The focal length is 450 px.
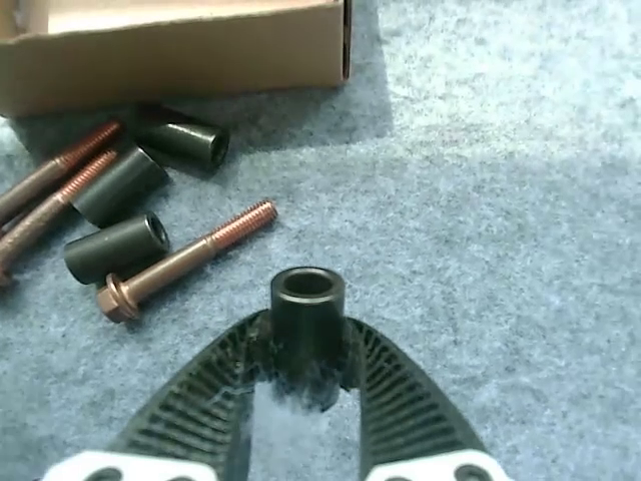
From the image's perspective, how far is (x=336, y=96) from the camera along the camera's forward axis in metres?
0.199

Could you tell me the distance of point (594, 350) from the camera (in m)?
0.175

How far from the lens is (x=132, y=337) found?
0.178 metres

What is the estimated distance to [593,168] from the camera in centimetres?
19.1

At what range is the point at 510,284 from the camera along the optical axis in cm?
18.1

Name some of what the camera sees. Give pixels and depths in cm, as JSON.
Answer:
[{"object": "box", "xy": [179, 50], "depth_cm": 16.3}, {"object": "black sleeve", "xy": [306, 301], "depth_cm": 10.5}]

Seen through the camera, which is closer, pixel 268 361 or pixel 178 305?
pixel 268 361

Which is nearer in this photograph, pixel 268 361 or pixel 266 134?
pixel 268 361

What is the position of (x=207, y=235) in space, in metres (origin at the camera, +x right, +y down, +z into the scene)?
(-0.049, -0.002, 0.178)

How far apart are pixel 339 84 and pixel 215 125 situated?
5.7cm

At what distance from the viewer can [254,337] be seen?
0.110 meters

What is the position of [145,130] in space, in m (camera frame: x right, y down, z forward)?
(-0.076, -0.045, 0.184)

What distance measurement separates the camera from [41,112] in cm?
19.4

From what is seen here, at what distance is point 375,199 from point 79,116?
0.437ft

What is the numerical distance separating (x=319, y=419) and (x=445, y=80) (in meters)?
0.151

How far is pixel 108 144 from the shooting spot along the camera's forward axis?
192 millimetres
